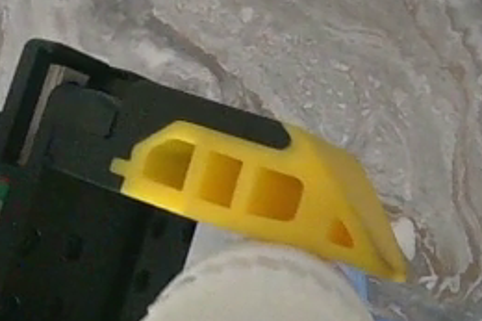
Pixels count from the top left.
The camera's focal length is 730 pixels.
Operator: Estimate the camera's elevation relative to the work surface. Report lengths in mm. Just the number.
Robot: 359
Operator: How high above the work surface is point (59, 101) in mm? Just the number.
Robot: 250
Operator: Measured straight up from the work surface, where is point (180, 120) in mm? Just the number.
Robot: 240
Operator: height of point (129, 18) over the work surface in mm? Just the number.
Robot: 0
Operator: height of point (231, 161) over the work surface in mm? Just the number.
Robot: 233
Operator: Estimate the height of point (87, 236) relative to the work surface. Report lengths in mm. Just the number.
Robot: 228
